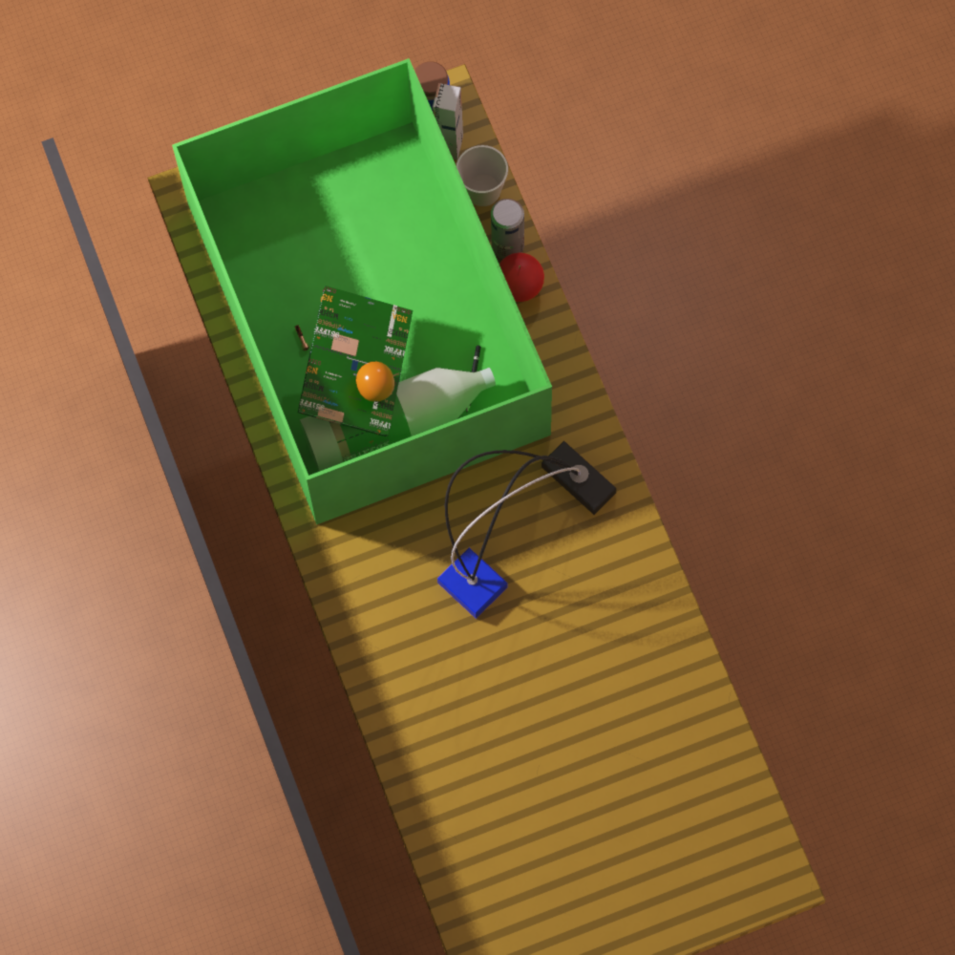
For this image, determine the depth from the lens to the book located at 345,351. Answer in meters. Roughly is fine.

4.5 m

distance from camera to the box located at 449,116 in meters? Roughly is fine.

4.6 m

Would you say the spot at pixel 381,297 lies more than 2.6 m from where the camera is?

yes

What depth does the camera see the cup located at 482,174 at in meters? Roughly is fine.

4.8 m

